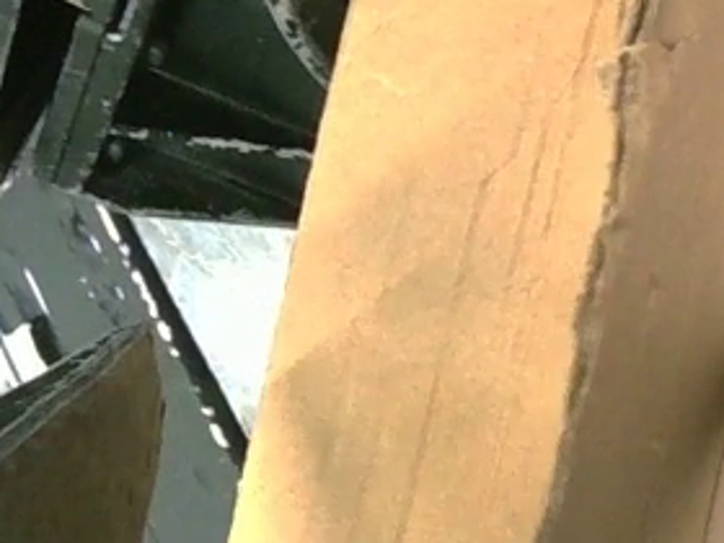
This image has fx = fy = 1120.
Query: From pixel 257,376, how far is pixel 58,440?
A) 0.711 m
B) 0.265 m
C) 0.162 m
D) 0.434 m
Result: B)
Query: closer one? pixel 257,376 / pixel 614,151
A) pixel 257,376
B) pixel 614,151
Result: B)
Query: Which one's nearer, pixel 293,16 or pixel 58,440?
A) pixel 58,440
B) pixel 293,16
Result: A)
